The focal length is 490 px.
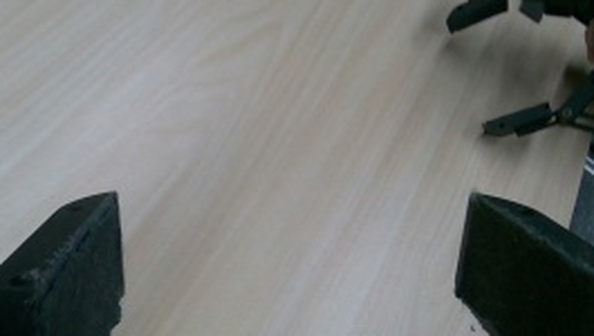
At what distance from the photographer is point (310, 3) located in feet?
1.133

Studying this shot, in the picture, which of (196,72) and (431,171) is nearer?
(196,72)

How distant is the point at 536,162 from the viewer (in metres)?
0.359

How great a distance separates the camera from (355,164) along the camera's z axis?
299mm

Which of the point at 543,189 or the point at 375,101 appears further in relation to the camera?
the point at 543,189

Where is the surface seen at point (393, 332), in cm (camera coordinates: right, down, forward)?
(5.1, 8.8, 26.0)

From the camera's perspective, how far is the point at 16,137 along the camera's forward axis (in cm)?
22.8

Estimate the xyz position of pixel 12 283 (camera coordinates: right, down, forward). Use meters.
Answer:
(-0.038, 0.015, 0.061)

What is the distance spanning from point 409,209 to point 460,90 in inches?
4.44

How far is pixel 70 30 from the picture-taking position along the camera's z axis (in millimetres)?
266

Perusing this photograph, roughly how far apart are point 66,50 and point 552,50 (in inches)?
14.70

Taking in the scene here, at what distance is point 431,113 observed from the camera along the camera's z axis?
0.342 m

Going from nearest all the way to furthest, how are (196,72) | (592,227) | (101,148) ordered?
1. (101,148)
2. (196,72)
3. (592,227)

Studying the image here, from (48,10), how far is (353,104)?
19.0 cm

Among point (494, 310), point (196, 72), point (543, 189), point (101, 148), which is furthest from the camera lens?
point (543, 189)

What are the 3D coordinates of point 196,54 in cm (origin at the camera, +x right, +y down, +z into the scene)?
(-6.1, -6.8, 29.0)

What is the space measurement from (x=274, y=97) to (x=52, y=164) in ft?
0.436

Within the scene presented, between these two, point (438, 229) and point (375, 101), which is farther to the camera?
point (375, 101)

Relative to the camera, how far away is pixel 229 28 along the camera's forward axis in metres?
0.309

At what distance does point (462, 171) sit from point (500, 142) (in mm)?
47

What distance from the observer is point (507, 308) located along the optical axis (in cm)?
8.7

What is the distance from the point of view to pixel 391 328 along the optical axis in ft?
0.856
